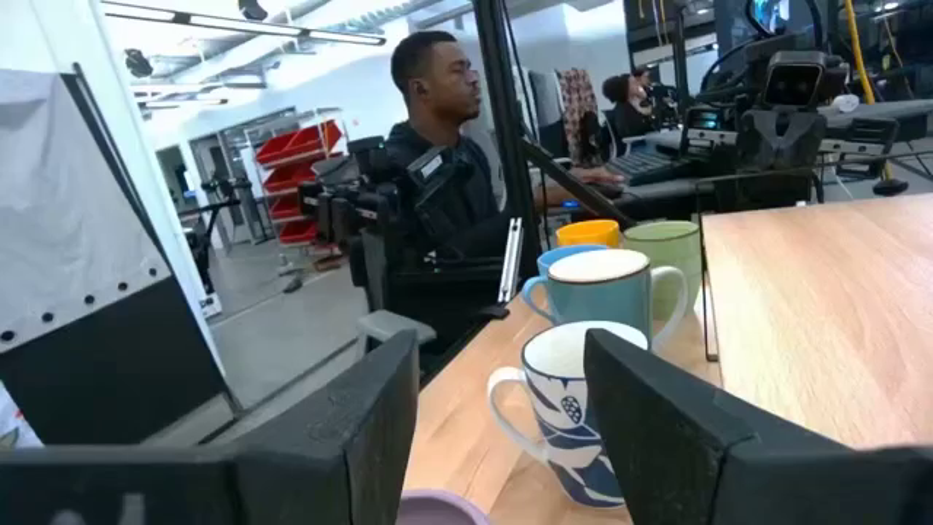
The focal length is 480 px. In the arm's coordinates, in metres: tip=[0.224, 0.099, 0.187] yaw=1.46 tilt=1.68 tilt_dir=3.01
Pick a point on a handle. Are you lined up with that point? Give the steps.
Handle: pixel (506, 374)
Spot straight below the gripper: below the picture
Offset right in the picture ≈ -0.001 m
Offset up in the picture ≈ 0.199 m
Picture right, in the arm's axes = (cos(yaw), sin(yaw)) = (cos(1.46), sin(1.46)) = (0.111, 0.994)
Picture up, in the arm's axes = (-sin(yaw), cos(yaw)) = (-0.994, 0.111)
Move = offset right * picture right + offset up * picture up = -0.001 * (0.111, 0.994) + 0.199 * (-0.994, 0.111) = (-0.198, 0.021) m
Goal = tip + move = (0.224, 0.099) + (-0.198, 0.021) = (0.026, 0.120) m
Length of the move = sqrt((-0.198)^2 + 0.021^2) = 0.199 m
Lined up (within 0.02 m)? 0.199 >= 0.02, so no
